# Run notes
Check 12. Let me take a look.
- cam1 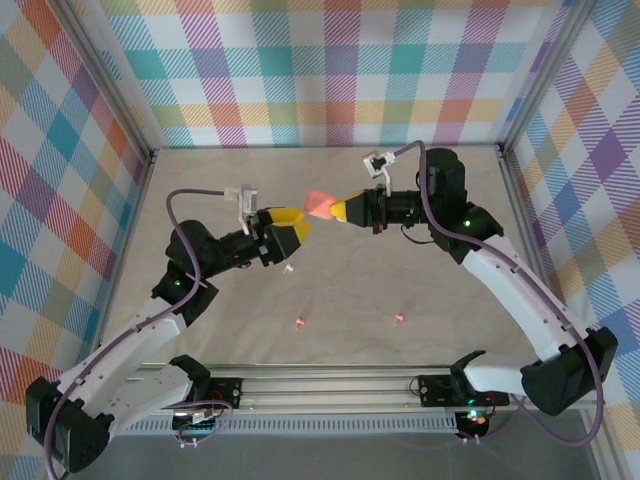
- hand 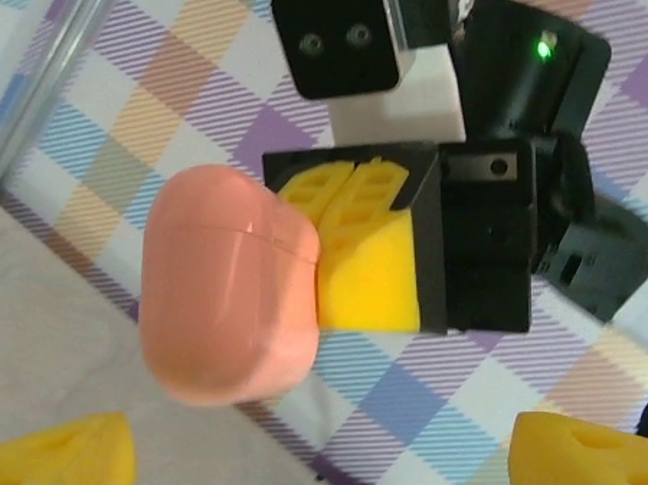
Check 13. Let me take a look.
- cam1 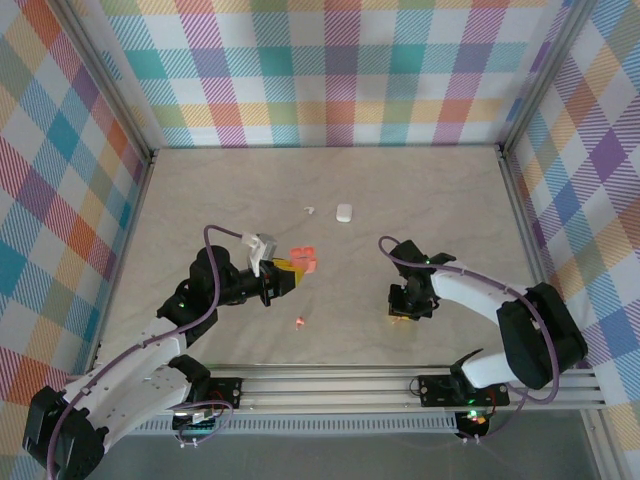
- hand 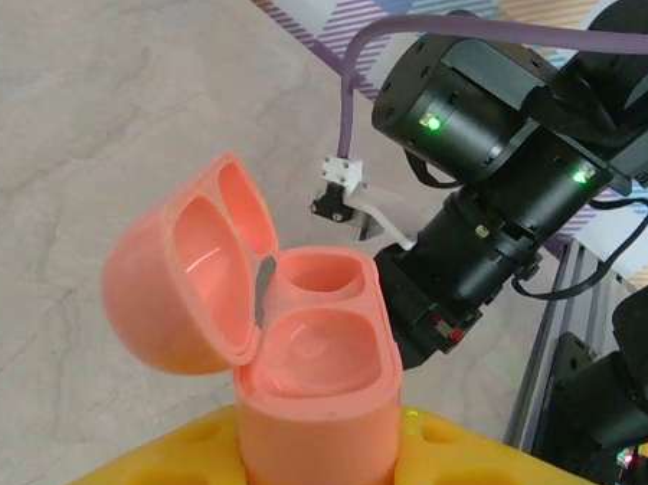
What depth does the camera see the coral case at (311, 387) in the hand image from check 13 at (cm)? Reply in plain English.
Along the camera's viewing axis, the coral case at (311, 387) in the hand image from check 13 is 7.0 cm out.

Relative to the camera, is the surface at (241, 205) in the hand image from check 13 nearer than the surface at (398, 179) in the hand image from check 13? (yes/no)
Yes

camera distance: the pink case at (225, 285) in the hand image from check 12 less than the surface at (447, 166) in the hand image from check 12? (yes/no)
Yes

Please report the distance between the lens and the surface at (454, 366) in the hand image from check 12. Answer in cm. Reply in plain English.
Measured from the camera, the surface at (454, 366) in the hand image from check 12 is 75.8 cm away.

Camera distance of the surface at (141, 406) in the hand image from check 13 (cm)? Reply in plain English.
The surface at (141, 406) in the hand image from check 13 is at a depth of 30.6 cm.

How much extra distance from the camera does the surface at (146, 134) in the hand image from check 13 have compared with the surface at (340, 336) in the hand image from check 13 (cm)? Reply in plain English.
Along the depth axis, the surface at (146, 134) in the hand image from check 13 lies beyond the surface at (340, 336) in the hand image from check 13 by 37.3 cm.

